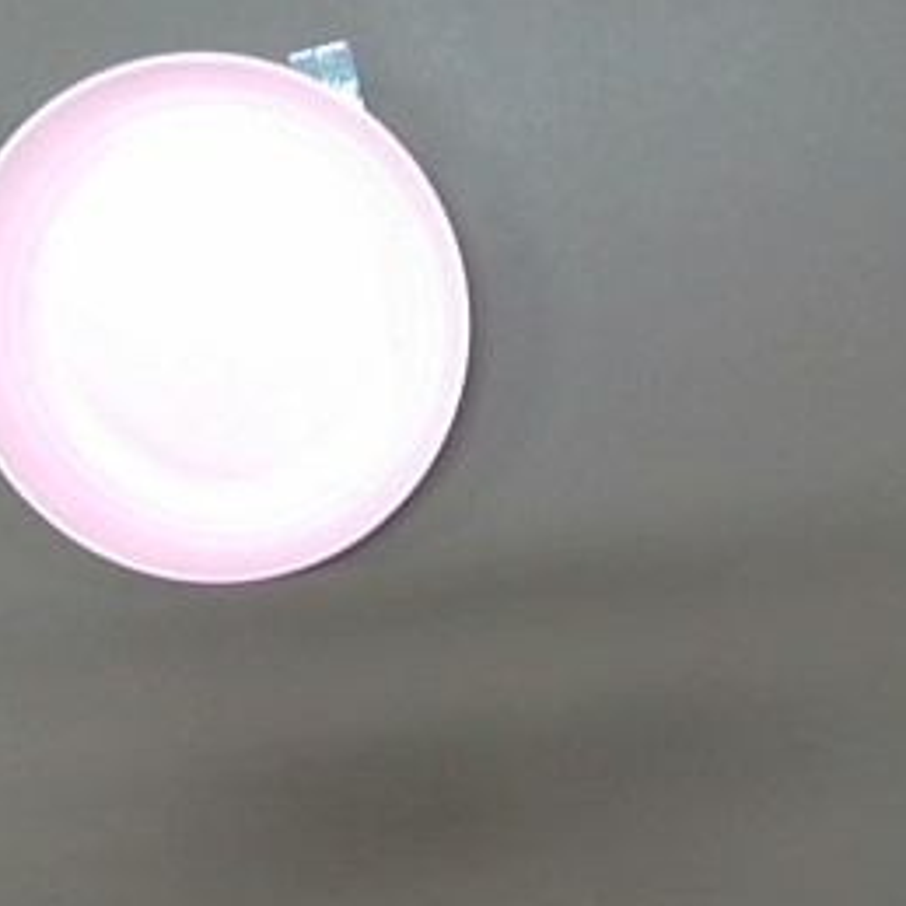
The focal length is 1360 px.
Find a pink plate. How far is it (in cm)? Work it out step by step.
Pixel: (211, 316)
Endpoints: (209, 54), (209, 582)
Apparent size = 582 - 54 = 528 px
True size ≈ 19.8 cm
Distance = focal length × true size / apparent size = 1360 × 19.8 / 528 = 51.0 cm
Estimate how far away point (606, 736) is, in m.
0.568
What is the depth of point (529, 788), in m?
0.573
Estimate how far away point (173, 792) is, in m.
0.576
